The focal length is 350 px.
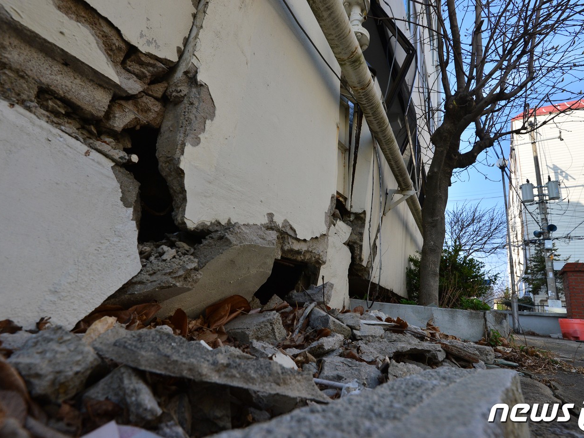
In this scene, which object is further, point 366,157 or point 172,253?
point 366,157

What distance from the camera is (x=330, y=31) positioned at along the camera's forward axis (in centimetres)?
285

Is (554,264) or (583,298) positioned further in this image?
(554,264)

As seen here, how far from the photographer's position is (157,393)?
1001 millimetres

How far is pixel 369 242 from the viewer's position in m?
4.46

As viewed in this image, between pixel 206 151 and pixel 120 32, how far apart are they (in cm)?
63

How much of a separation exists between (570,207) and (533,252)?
4.19m

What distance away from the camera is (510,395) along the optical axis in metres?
0.99

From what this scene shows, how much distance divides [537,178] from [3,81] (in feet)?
55.5

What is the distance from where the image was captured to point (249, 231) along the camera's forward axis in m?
2.10

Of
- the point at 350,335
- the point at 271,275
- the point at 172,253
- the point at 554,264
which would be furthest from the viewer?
the point at 554,264

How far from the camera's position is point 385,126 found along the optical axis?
4174mm

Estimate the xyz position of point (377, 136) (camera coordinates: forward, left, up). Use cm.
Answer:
(436, -106, 102)

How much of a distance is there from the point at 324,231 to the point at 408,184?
107 inches

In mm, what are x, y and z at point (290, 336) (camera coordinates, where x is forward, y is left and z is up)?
(2176, 8, -726)

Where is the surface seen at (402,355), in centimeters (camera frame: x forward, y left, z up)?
(227, -72, -88)

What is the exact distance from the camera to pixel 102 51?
1495mm

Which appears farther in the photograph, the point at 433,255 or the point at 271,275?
the point at 433,255

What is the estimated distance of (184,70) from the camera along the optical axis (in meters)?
1.79

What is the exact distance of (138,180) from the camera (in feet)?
6.50

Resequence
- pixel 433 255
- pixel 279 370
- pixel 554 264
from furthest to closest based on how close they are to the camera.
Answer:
pixel 554 264 → pixel 433 255 → pixel 279 370

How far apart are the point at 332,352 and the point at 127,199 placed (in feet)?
4.55

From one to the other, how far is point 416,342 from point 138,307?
75.8 inches
